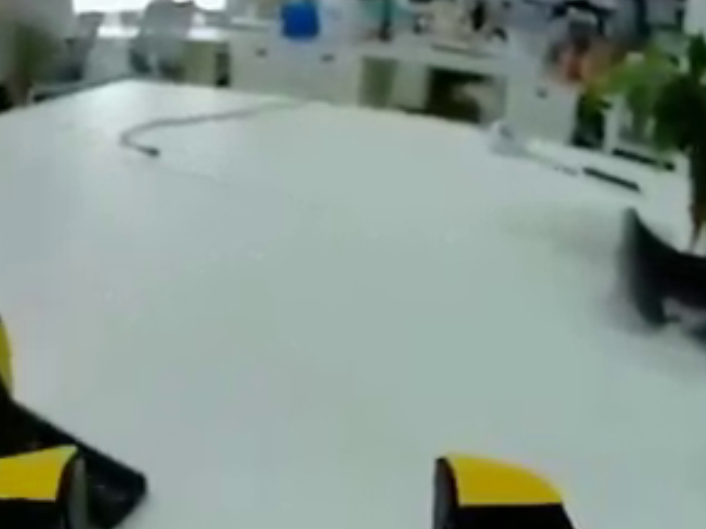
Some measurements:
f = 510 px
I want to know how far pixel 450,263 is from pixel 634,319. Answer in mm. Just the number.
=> 194
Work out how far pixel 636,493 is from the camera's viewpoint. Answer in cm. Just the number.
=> 26
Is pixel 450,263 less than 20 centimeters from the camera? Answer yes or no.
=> No
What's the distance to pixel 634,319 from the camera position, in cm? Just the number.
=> 44
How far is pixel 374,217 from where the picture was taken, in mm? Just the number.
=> 574
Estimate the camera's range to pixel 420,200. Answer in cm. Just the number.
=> 64
